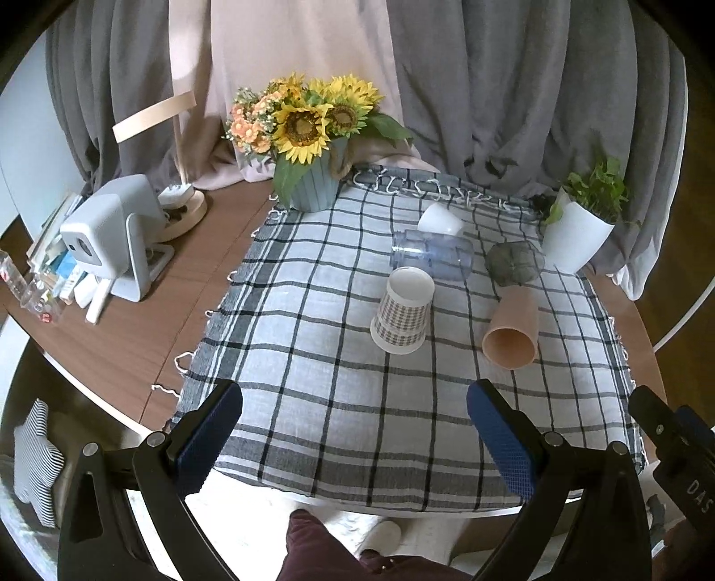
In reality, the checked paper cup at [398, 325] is 0.055 meters wide.
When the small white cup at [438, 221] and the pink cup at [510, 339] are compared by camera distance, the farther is the small white cup.
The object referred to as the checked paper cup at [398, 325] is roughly 0.109 meters long.
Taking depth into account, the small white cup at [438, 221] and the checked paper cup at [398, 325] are 0.227 meters apart.
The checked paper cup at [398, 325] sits 0.303 meters from the camera.
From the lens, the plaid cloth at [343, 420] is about 0.283 meters away.
